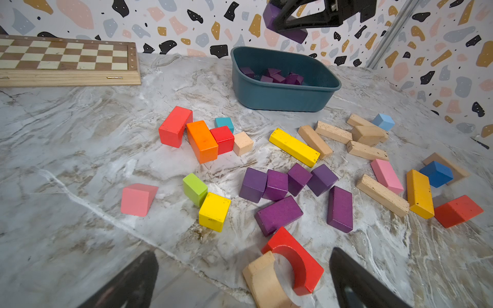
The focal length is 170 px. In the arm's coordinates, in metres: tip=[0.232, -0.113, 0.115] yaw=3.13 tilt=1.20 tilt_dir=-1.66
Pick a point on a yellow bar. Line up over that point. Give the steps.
Yellow bar: pixel (286, 142)
Where the gripper would land: (222, 288)
Gap right in the image ≈ 0.097 m
Gap up in the image ≈ 0.201 m
Image right, in the arm's axes = (cos(yaw), sin(yaw)) = (cos(3.13), sin(3.13)) = (-1.000, 0.012)
Image up, in the arm's axes = (-sin(yaw), cos(yaw)) = (-0.012, -1.000)
Move = gap right × image right + gap up × image up = 0.097 × (-1.000, 0.012) + 0.201 × (-0.012, -1.000) = (-0.099, -0.200) m
Target = tip + move = (0.232, -0.113) + (-0.099, -0.200) = (0.133, -0.313) m
Length of the move = √((-0.099)² + (-0.200)²) = 0.223 m
Lined up to begin with (within 0.02 m)? 0.223 ≥ 0.02, so no
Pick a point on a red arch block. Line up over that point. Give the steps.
Red arch block: pixel (283, 245)
Where the gripper would land: (222, 288)
Gap right in the image ≈ 0.060 m
Gap up in the image ≈ 0.033 m
Image right, in the arm's axes = (cos(yaw), sin(yaw)) = (cos(3.13), sin(3.13)) = (-1.000, 0.012)
Image up, in the arm's axes = (-sin(yaw), cos(yaw)) = (-0.012, -1.000)
Move = gap right × image right + gap up × image up = 0.060 × (-1.000, 0.012) + 0.033 × (-0.012, -1.000) = (-0.060, -0.032) m
Target = tip + move = (0.232, -0.113) + (-0.060, -0.032) = (0.172, -0.145) m
Length of the move = √((-0.060)² + (-0.032)²) = 0.068 m
Lined up to begin with (within 0.02 m)? 0.068 ≥ 0.02, so no
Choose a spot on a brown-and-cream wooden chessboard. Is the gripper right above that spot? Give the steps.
Brown-and-cream wooden chessboard: pixel (38, 61)
Where the gripper would land: (222, 288)
Gap right in the image ≈ -0.335 m
Gap up in the image ≈ 0.282 m
Image right, in the arm's axes = (cos(yaw), sin(yaw)) = (cos(3.13), sin(3.13)) = (-1.000, 0.012)
Image up, in the arm's axes = (-sin(yaw), cos(yaw)) = (-0.012, -1.000)
Move = gap right × image right + gap up × image up = -0.335 × (-1.000, 0.012) + 0.282 × (-0.012, -1.000) = (0.332, -0.286) m
Target = tip + move = (0.232, -0.113) + (0.332, -0.286) = (0.564, -0.399) m
Length of the move = √(0.332² + (-0.286)²) = 0.438 m
Lined up (within 0.02 m)? 0.438 ≥ 0.02, so no
